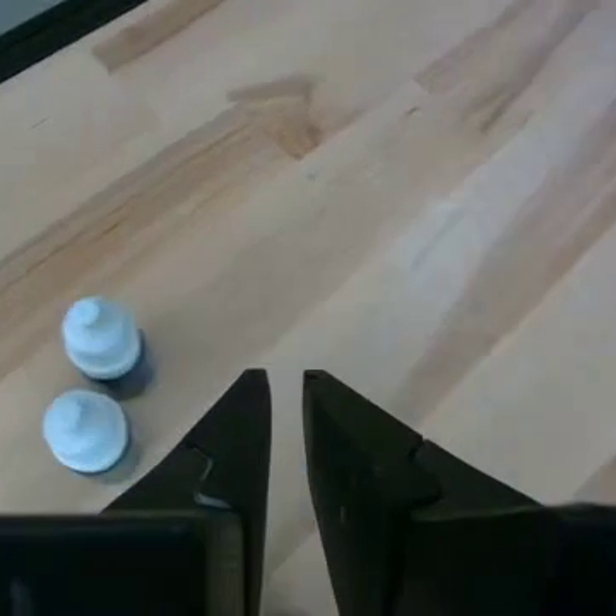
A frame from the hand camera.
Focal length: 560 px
Q: Give your best guess for how wide the white cap near x=86, y=437 is.
A: The white cap near x=86, y=437: about 1.9 centimetres.
Q: What is the depth value of the white cap near x=86, y=437?
A: About 12.2 centimetres from the camera.
